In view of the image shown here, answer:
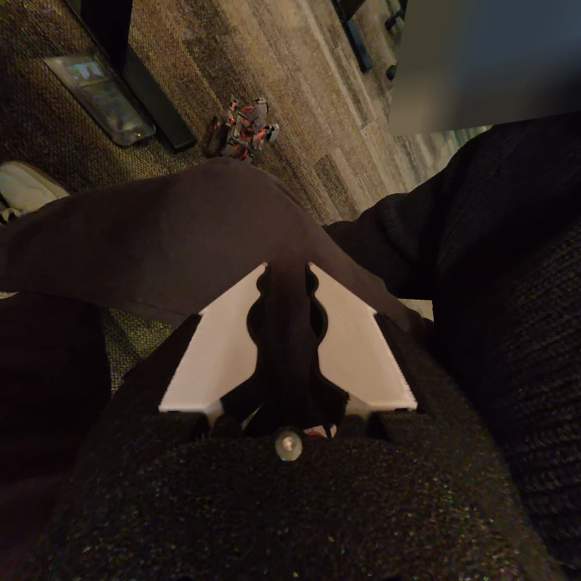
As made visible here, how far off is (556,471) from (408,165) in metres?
1.888

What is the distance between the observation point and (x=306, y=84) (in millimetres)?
1060

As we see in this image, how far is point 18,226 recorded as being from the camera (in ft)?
0.535

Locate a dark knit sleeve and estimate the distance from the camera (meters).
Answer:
(503,298), 0.143 meters

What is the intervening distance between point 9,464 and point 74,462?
3.0cm

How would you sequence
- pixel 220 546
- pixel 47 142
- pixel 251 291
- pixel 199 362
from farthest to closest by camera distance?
pixel 47 142
pixel 251 291
pixel 199 362
pixel 220 546

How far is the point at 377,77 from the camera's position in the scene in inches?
57.61

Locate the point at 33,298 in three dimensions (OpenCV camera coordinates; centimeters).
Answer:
(-22.2, 0.7, 21.1)

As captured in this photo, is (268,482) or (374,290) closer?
(268,482)

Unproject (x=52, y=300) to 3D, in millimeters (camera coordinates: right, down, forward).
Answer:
(-214, 9, 220)

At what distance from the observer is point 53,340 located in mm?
194

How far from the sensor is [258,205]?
0.551 feet

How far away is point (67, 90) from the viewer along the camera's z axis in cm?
55.5

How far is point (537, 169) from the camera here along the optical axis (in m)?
0.151

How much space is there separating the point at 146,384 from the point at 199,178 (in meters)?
0.137

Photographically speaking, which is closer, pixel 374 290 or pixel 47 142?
pixel 374 290

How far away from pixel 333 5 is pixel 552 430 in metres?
1.909

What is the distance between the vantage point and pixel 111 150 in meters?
0.599
